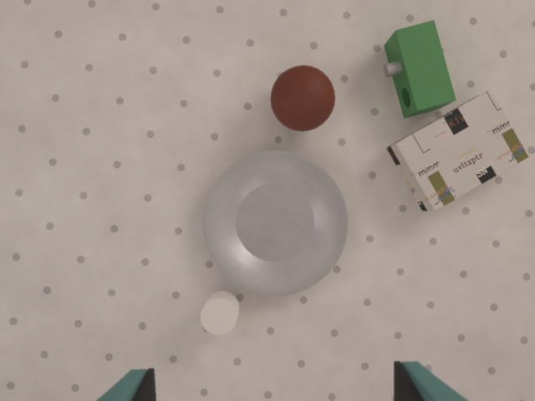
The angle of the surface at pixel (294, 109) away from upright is 54°.
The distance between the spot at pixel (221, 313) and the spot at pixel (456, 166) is 0.263 m.
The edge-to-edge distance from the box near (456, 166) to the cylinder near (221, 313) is 0.210 m.
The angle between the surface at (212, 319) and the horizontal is 0°.
